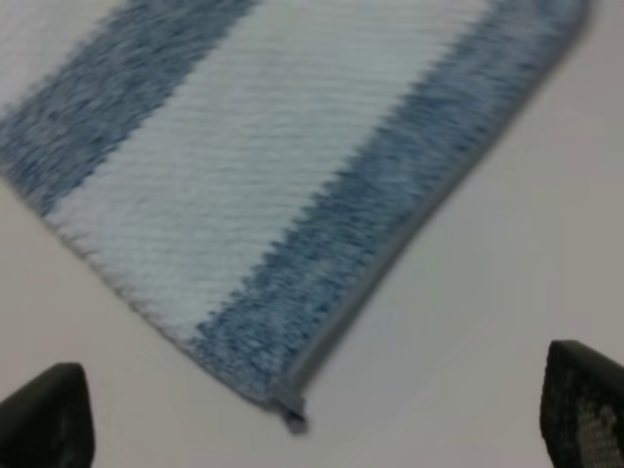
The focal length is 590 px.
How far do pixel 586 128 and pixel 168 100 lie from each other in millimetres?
238

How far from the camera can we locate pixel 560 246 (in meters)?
0.340

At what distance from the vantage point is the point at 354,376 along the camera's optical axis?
0.314m

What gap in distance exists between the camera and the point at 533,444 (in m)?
0.325

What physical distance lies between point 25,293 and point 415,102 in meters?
0.223

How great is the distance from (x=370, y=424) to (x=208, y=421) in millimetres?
84

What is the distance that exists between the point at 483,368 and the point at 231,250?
0.495ft

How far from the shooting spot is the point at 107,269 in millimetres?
293

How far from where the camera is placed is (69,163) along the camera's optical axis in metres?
0.293

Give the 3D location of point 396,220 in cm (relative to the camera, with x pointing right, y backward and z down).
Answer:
(4.2, -30.6, -0.7)

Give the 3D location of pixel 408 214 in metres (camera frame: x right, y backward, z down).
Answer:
(0.049, -0.308, -0.010)

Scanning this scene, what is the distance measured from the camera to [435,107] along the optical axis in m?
0.316

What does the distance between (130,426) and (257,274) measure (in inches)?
3.95

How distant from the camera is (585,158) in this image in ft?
1.144

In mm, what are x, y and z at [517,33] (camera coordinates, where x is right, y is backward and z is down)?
(110, -324, -108)

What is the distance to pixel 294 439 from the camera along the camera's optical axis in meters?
0.307

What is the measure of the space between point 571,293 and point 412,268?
9.3 cm

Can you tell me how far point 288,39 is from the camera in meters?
0.313
